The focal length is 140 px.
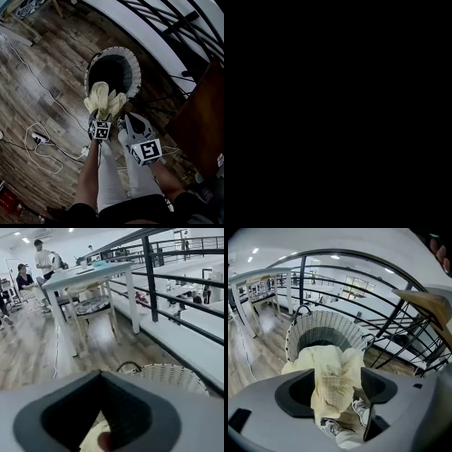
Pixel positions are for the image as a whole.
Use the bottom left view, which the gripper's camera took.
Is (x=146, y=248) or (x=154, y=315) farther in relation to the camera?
(x=154, y=315)

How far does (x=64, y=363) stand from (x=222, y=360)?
126.2 cm

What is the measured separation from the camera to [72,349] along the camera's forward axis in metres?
1.295

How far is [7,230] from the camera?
206.0 centimetres

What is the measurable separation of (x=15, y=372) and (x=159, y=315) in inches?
63.86

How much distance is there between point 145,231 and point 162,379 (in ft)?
3.307

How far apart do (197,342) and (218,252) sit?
683mm

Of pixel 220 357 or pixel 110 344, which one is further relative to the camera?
pixel 110 344

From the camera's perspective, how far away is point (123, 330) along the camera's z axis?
5.082ft

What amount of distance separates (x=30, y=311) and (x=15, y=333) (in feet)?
3.871

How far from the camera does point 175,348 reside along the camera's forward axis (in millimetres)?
1021

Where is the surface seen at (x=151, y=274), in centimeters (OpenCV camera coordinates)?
(34.9, -55.4, 108.0)

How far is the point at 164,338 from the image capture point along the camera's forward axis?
3.734ft

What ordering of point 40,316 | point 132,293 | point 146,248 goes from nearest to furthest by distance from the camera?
point 146,248 → point 132,293 → point 40,316

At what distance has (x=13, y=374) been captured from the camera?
1.236 m

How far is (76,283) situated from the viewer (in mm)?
965

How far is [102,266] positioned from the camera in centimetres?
120.0

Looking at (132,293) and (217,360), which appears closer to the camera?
(217,360)

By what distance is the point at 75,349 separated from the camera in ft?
4.745

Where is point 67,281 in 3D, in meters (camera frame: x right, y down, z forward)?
(-0.341, -0.433, 0.945)

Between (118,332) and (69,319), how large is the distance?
109.4 cm

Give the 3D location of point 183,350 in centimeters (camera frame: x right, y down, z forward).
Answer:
(52.4, 9.5, 97.4)

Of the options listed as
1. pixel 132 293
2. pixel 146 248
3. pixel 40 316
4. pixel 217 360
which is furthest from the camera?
pixel 40 316
